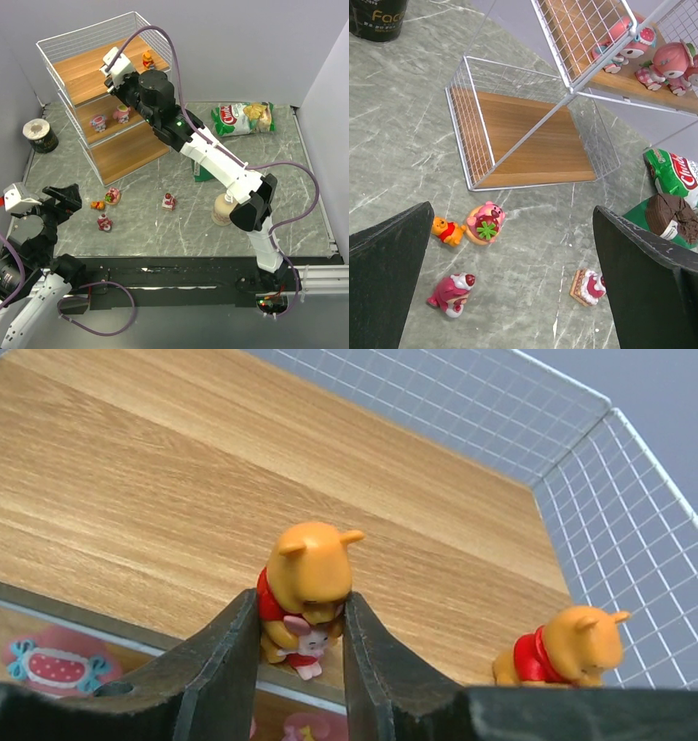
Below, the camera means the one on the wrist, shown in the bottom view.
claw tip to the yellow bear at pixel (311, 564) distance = 1.1 inches
